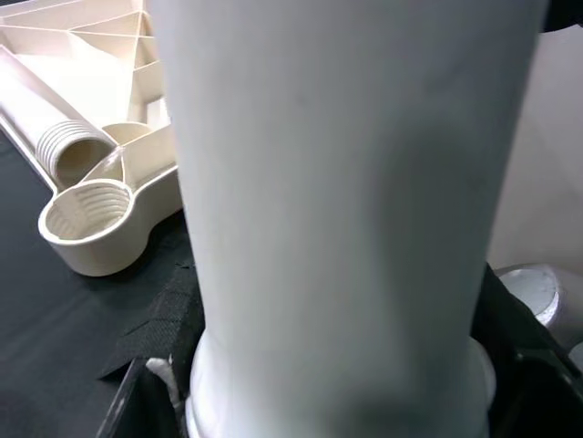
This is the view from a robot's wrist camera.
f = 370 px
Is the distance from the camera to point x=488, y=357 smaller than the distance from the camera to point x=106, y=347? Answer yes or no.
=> yes
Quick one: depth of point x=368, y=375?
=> approx. 61 millimetres
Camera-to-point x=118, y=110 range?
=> approx. 354 millimetres
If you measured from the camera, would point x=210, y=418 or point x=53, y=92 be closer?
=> point x=210, y=418
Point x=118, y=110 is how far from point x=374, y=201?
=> approx. 360 millimetres
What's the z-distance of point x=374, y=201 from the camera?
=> approx. 58 millimetres
